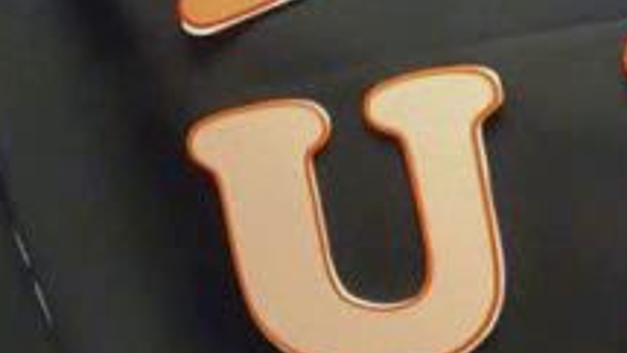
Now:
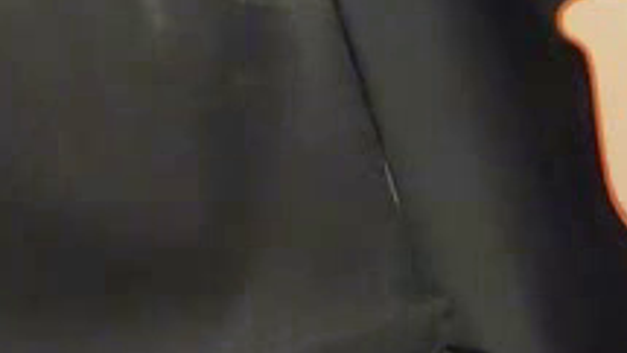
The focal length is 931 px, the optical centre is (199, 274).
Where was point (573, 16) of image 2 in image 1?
[201, 141]
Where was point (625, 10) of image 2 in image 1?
[247, 132]
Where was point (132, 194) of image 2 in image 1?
out of view
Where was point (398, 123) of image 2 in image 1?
[47, 247]
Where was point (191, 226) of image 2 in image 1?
out of view
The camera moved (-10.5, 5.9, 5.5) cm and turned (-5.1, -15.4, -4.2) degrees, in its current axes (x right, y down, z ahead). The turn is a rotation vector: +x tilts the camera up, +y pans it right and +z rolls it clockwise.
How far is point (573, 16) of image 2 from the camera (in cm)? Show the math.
Same point in image 1: (201, 141)
Lens distortion: too large to triangulate
Estimated depth ≈ 86.2 cm
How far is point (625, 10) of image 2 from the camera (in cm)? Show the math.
Same point in image 1: (247, 132)
Lens distortion: too large to triangulate
Estimated depth ≈ 81.7 cm
